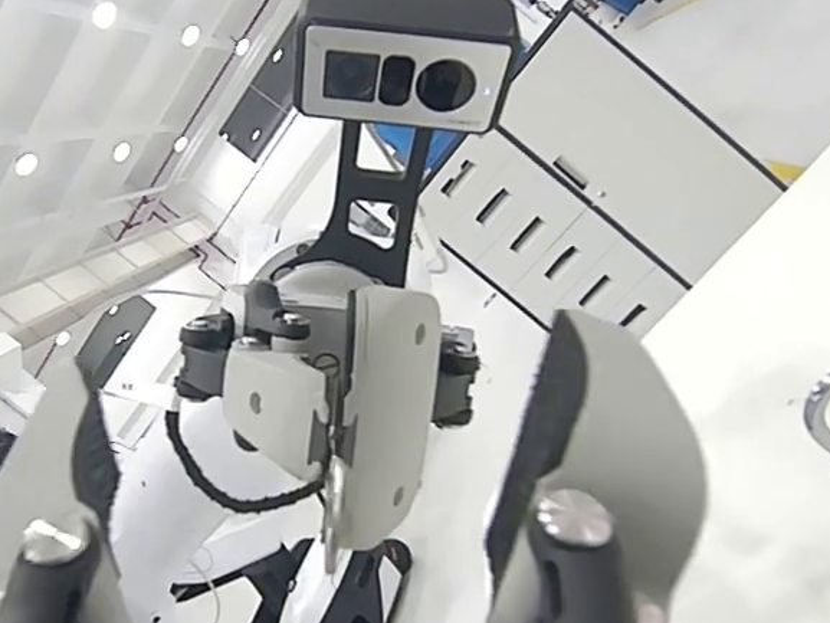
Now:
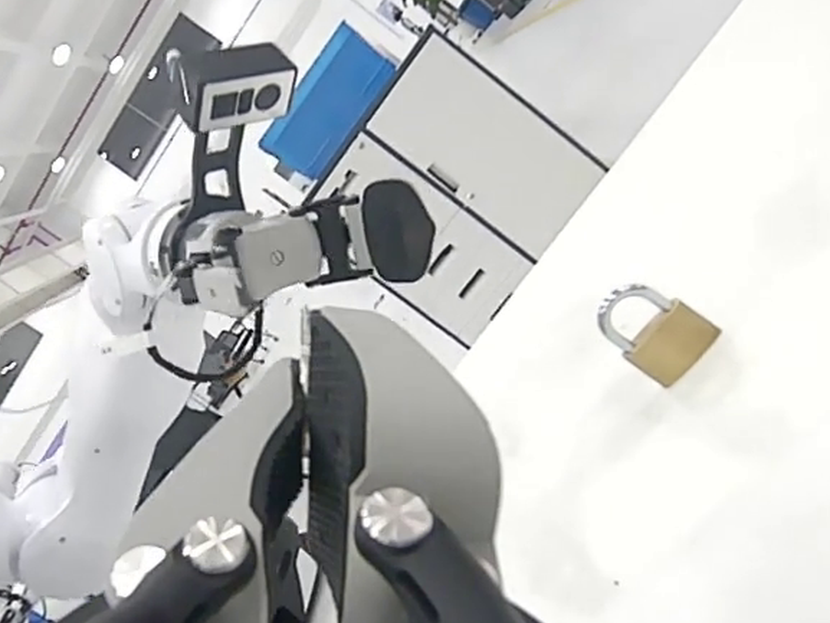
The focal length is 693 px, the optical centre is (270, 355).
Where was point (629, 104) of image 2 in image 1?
[794, 98]
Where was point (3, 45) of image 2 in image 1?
[136, 26]
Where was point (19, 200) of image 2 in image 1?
[142, 177]
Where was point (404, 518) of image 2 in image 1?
moved
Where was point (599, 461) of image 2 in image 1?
[791, 616]
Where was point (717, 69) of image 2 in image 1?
out of view
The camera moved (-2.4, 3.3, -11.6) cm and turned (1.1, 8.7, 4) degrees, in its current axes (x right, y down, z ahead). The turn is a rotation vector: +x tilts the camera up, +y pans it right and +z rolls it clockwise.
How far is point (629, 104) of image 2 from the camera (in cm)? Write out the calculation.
In image 1: (794, 98)
Lens distortion: too large to triangulate
Estimated depth: about 284.2 cm
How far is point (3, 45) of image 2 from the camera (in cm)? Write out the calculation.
In image 1: (136, 26)
Lens distortion: small
With the camera's turn undone = (136, 26) rotated by (-1.1, -8.7, -4) degrees = (1, 42)
Disparity in y = 42 - 45 = -3 px, too small to triangulate
Estimated depth: about 506.6 cm
